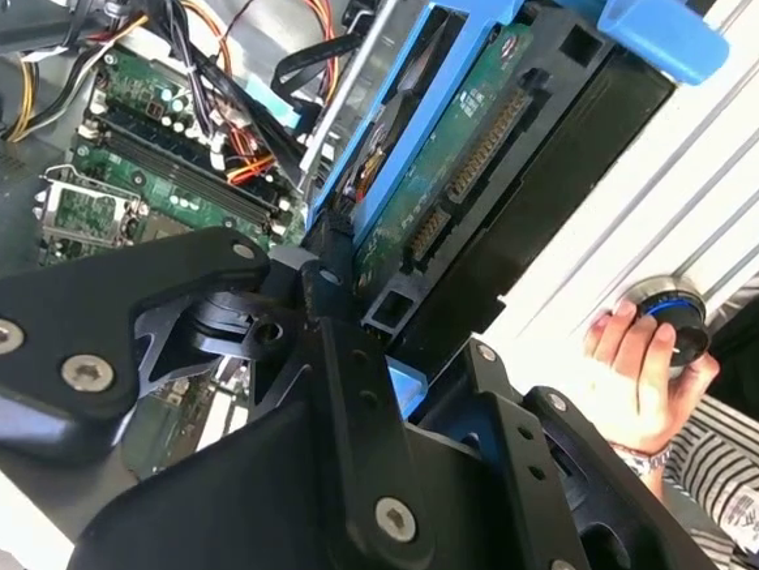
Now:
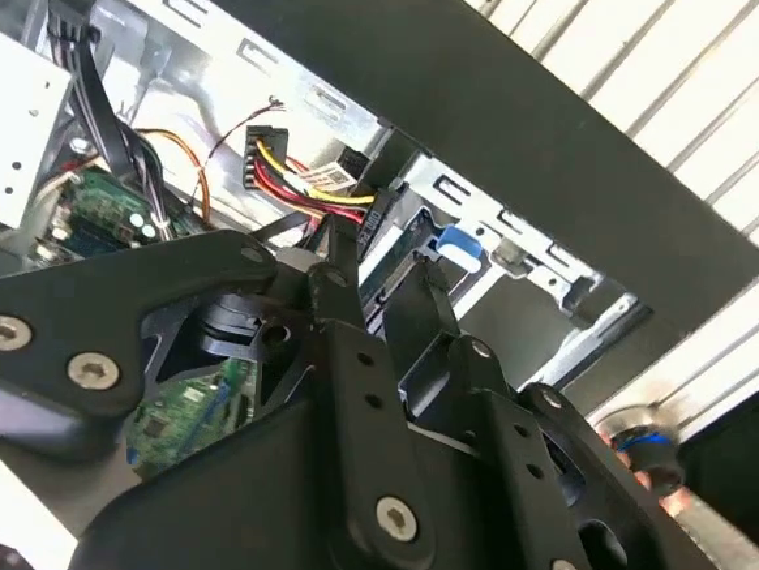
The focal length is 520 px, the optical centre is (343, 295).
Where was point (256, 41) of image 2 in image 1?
out of view
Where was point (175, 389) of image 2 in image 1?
hidden
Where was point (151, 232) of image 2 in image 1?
[180, 106]
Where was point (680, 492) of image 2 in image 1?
[705, 357]
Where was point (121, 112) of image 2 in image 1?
out of view
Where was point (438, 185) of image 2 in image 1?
out of view
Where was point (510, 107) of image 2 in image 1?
out of view
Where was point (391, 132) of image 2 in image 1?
out of view
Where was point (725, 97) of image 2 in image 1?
out of view
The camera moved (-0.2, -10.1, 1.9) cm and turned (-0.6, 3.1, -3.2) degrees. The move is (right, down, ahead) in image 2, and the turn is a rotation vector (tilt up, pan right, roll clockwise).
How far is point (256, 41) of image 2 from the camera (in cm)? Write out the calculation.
In image 1: out of view, so can't triangulate
Estimated depth ≈ 13.8 cm
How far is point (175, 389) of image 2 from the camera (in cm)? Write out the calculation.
In image 1: hidden, so can't triangulate
Estimated depth ≈ 40.8 cm
